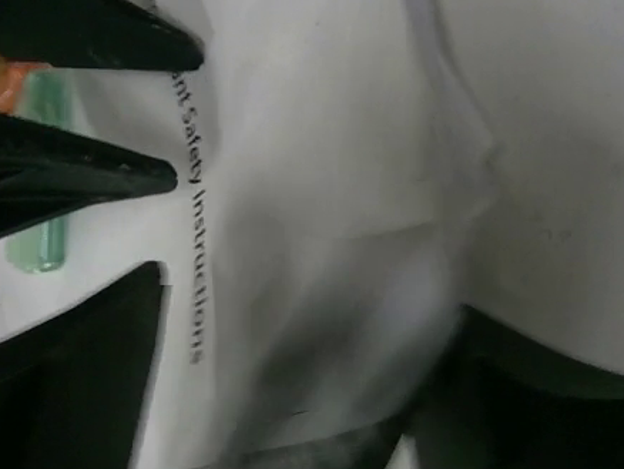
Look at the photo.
Prompt: Which is further off, the point at column 614, row 448 or the point at column 177, row 56?
Response: The point at column 177, row 56, I'd say.

Prompt: Which is further off, the point at column 567, row 171 or the point at column 184, row 140?
Response: The point at column 184, row 140, I'd say.

Prompt: Which is further off, the point at column 7, row 84 or the point at column 271, row 71?
Response: The point at column 7, row 84, I'd say.

Prompt: How far is the point at column 178, row 23 from where the picture was taken? Give it in millimeters.
Response: Close to 191 millimetres.

Prompt: Please determine how far apart the point at column 614, row 448 and the point at column 567, row 171 are. Give it in millimeters.
Response: That's roughly 86 millimetres.

